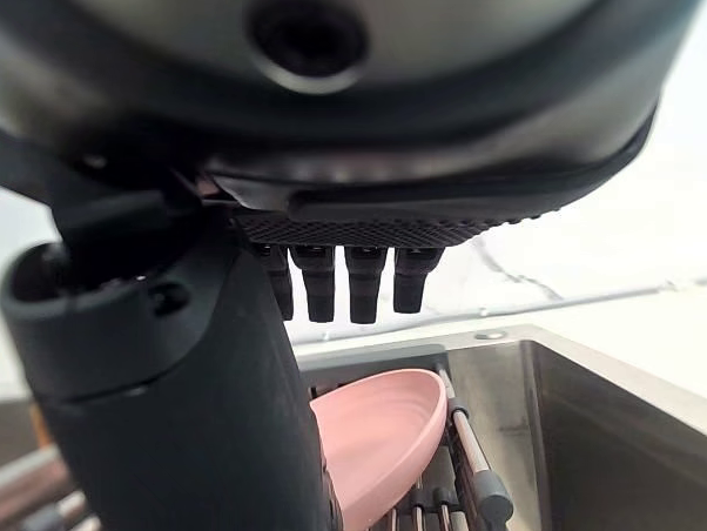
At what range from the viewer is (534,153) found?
2.09 inches

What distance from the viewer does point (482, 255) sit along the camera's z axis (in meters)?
0.455

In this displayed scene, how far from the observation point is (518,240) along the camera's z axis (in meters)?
0.446

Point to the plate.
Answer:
(378, 437)

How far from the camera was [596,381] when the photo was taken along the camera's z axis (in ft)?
0.570

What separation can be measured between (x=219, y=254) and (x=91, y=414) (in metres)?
0.027

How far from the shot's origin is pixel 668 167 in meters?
0.412

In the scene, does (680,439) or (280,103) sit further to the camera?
(680,439)

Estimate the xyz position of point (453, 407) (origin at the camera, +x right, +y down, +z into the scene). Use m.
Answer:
(0.056, 0.080, 0.196)

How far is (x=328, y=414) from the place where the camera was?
291 millimetres

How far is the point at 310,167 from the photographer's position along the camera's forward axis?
53 mm

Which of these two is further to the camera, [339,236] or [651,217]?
[651,217]

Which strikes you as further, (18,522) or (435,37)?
(18,522)

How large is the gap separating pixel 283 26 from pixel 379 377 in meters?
0.289

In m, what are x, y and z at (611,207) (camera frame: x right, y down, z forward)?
(0.307, -0.069, 0.426)

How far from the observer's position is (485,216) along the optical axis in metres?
0.064

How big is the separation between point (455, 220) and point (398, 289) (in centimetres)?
10.0

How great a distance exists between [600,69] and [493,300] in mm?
445
